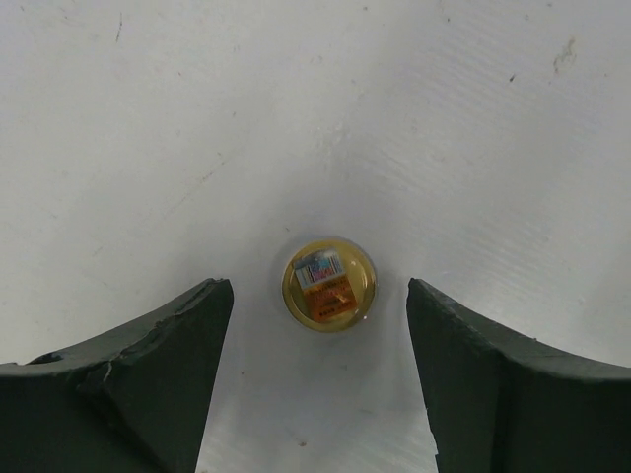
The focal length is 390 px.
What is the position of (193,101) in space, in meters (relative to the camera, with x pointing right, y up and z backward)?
(-0.054, 0.061, -0.169)

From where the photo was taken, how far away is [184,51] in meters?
0.17

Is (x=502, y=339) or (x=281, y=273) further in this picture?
(x=281, y=273)

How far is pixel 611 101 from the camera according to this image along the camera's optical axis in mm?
163

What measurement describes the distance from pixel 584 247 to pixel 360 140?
0.343ft

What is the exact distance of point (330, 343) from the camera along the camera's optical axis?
0.16 m

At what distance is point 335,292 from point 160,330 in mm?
76

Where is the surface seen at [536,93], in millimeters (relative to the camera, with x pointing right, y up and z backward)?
(95, 63, -164)

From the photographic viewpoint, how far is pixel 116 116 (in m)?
0.17

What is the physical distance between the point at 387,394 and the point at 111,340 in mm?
115

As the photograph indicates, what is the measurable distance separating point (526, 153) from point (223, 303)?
0.14m

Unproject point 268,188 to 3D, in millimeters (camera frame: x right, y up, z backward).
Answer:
(-20, 22, -166)

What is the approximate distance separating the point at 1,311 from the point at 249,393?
115mm

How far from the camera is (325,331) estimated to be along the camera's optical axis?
0.513ft

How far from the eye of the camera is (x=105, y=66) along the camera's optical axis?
0.561ft

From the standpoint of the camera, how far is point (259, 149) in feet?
0.55

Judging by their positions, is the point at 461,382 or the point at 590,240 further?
the point at 590,240

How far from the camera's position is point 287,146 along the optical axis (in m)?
0.17

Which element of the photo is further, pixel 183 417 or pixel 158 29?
pixel 158 29

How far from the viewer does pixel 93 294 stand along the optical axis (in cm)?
16.6

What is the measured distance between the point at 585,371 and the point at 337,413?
11.6cm
